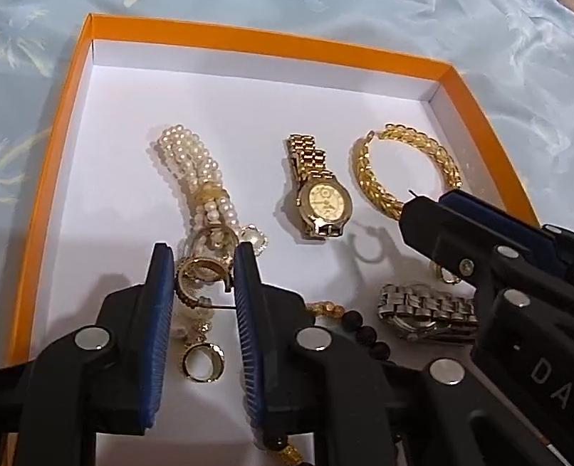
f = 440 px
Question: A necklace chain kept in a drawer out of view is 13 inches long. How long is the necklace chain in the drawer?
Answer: 13 inches

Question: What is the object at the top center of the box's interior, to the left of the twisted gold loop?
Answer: It is a gold wristwatch.

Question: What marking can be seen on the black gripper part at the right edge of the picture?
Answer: It has pale raised lettering on it.

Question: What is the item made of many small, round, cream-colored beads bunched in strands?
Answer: A pearl-like bead strand

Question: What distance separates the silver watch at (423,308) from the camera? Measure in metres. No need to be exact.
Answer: It's roughly 0.16 m from the lens.

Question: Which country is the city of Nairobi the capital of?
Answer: Nairobi is the capital of Kenya.

